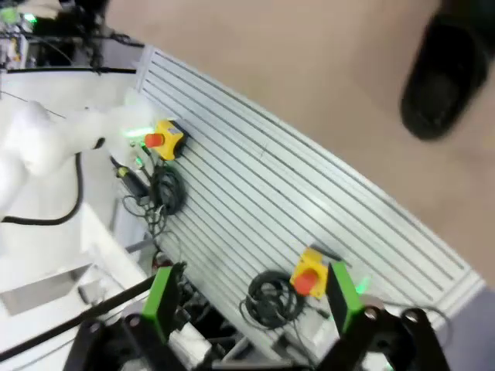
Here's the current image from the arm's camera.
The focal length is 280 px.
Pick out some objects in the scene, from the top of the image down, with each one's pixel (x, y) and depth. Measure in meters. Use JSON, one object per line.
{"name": "coiled black cable", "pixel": [167, 192], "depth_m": 0.784}
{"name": "coiled black cable", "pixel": [272, 303], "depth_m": 0.634}

